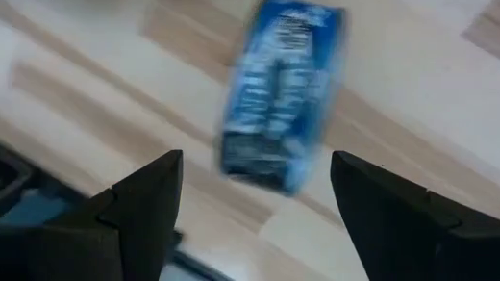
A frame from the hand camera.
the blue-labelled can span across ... 34 millimeters
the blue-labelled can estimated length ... 70 millimeters
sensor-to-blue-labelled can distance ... 102 millimeters
